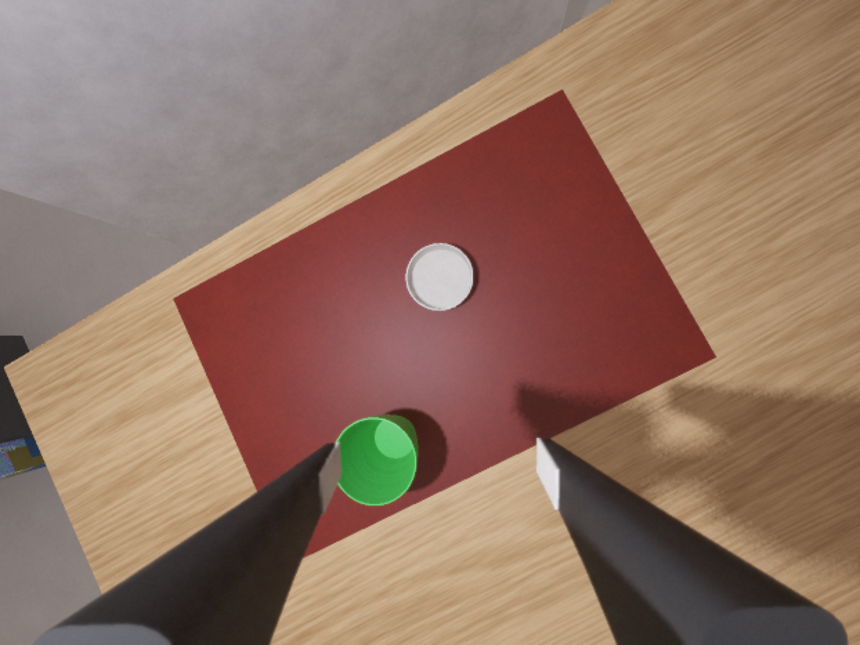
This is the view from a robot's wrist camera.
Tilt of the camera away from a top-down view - 8°
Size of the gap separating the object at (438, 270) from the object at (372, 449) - 11.9 cm
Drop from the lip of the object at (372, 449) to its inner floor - 9.2 cm
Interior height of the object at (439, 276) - 1.8 cm
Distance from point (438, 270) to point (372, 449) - 21.3 cm
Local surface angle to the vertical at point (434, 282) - 90°
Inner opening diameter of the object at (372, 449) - 7.6 cm
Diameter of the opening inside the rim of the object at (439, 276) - 7.1 cm
